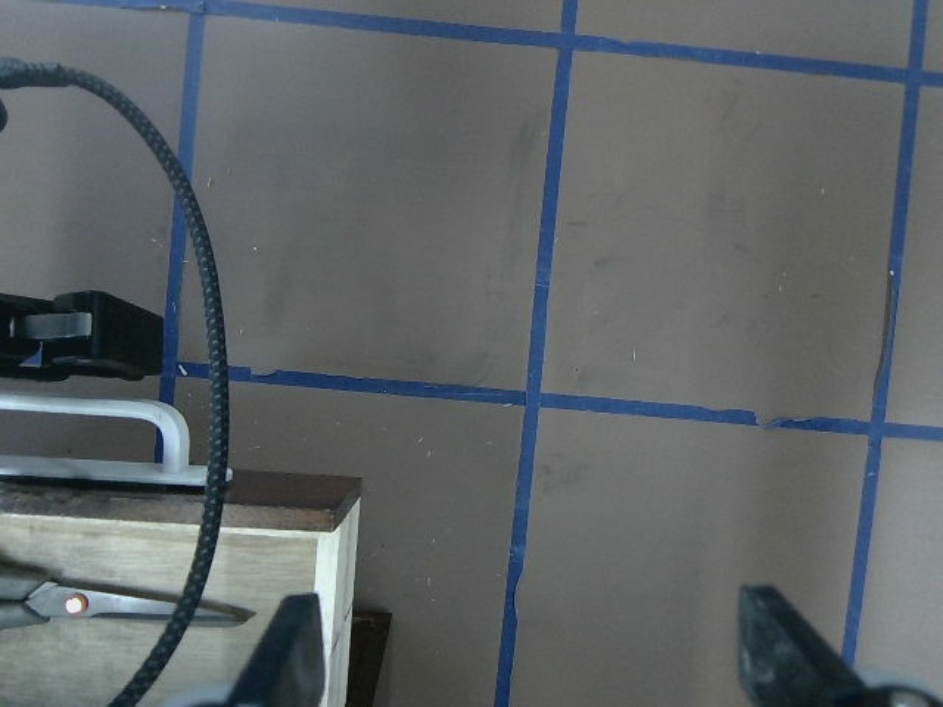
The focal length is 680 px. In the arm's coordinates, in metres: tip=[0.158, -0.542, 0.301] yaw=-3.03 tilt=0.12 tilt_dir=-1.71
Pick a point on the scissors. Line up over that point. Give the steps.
Scissors: pixel (34, 600)
Where the gripper would land: (483, 448)
Offset right in the picture ≈ -0.227 m
Offset up in the picture ≈ -0.056 m
Picture right, in the arm's axes = (cos(yaw), sin(yaw)) = (cos(-3.03), sin(-3.03)) = (-0.994, -0.111)
Picture up, in the arm's axes = (-sin(yaw), cos(yaw)) = (0.111, -0.994)
Move = offset right × picture right + offset up × picture up = -0.227 × (-0.994, -0.111) + (-0.056) × (0.111, -0.994) = (0.219, 0.081) m
New position = tip + move = (0.158, -0.542) + (0.219, 0.081) = (0.377, -0.461) m
Distance to move = √(0.219² + 0.081²) = 0.233 m
Lined up before moving (within 0.02 m)? 0.233 ≥ 0.02, so no
